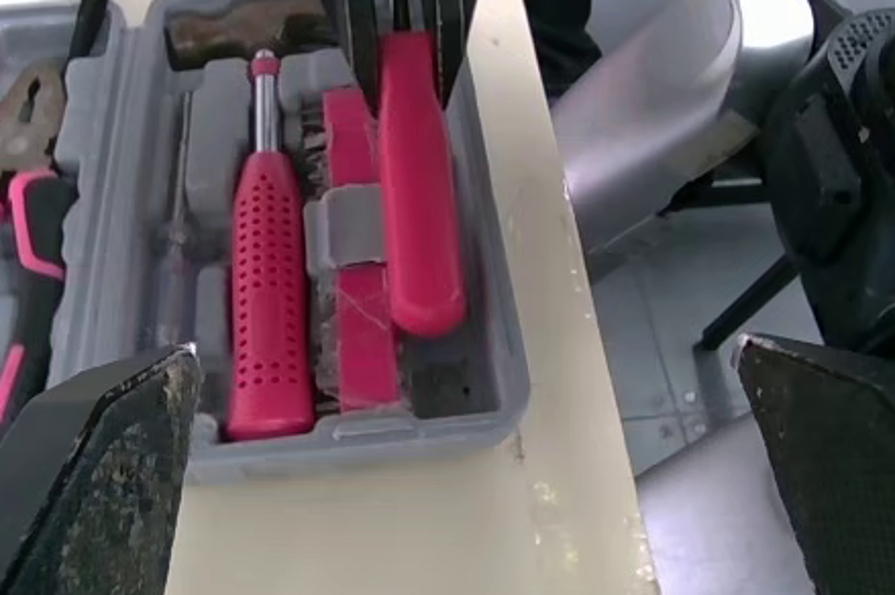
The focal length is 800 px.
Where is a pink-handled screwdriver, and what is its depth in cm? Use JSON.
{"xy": [270, 402], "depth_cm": 21.2}
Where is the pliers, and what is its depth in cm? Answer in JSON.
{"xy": [13, 182], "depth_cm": 25.4}
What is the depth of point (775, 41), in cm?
36.8
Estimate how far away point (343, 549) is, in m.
0.206
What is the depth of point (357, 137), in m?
0.264
